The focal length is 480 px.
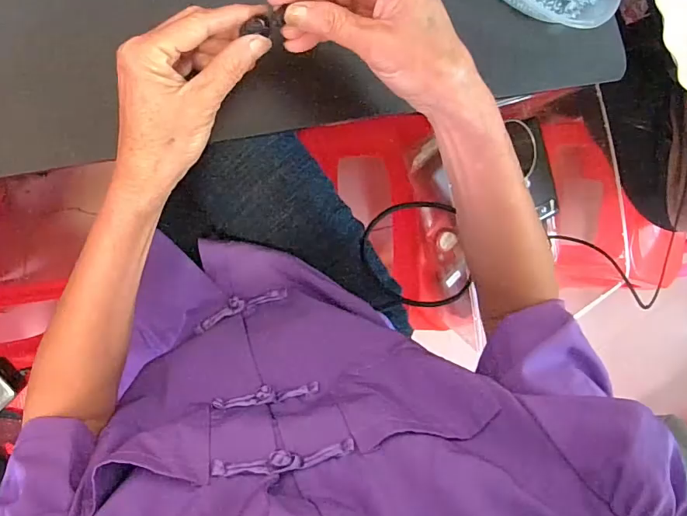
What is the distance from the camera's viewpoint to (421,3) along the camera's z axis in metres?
0.21

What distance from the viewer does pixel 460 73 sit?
0.761 feet

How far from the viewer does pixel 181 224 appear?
43.2 centimetres

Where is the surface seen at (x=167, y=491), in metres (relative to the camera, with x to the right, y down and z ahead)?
(-0.088, 0.137, 0.235)

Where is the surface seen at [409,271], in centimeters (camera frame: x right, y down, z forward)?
(9.4, 2.1, 67.8)

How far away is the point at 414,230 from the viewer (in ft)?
2.17

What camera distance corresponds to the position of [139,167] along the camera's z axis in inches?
9.18

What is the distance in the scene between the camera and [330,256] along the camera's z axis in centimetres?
45.5

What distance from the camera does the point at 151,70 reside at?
0.21 metres

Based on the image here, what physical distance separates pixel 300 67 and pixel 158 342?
276mm

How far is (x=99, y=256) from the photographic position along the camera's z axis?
0.825 feet

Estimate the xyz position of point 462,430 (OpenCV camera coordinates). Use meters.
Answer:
(0.079, 0.110, 0.282)

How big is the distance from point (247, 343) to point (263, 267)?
0.08 metres

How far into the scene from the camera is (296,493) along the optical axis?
0.24 metres
